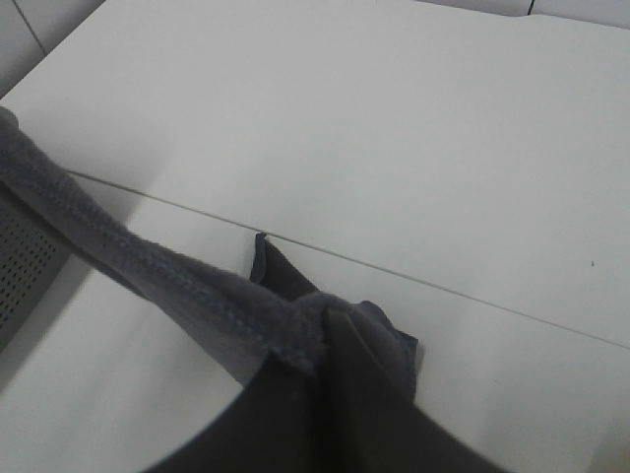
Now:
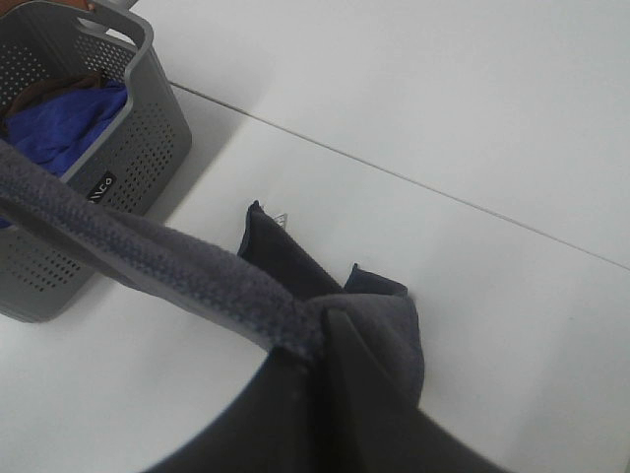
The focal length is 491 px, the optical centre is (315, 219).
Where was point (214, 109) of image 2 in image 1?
[107, 191]
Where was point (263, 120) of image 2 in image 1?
[162, 199]
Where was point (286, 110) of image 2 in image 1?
[188, 187]
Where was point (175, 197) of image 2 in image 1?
[64, 294]
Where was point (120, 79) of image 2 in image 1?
out of view
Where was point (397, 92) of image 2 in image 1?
[301, 160]
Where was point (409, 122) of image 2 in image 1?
[316, 190]
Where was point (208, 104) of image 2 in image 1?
[100, 187]
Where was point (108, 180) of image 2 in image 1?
out of view
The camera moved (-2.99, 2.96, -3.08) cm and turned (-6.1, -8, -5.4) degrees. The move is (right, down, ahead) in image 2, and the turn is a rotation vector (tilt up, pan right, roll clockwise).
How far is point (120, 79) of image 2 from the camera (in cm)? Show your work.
Match in image 1: out of view, so can't triangulate
Depth by eye ≈ 63.4 cm
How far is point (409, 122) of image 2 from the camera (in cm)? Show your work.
Match in image 1: (316, 190)
Lens distortion: small
Without the rotation = (316, 190) rotated by (6.1, 8, 5.4) degrees = (391, 140)
Parallax in x = 391 − 409 = -18 px
Pixels from centre = 391 − 315 = 76 px
Depth = (focal length × move right − pixels from centre × move ahead) / parallax = (491 × (-2.99) − 76 × (-3.08)) / (-18) = (-1468.09 − (-234.08)) / (-18) = -1234.01 / (-18) = 68.6 cm
